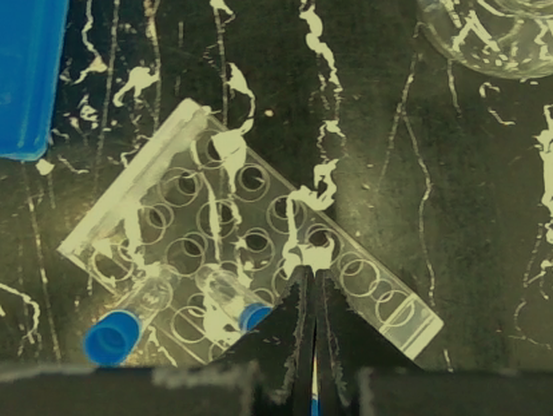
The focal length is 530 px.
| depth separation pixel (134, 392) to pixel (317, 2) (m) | 0.19 |
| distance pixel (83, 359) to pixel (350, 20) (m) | 0.19 |
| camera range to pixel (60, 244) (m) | 0.24 |
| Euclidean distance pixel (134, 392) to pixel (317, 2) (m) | 0.22 |
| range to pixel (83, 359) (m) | 0.24 |
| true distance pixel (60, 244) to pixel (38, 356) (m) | 0.05 |
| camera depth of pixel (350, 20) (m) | 0.23 |
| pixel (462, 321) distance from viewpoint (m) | 0.24 |
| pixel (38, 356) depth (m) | 0.24 |
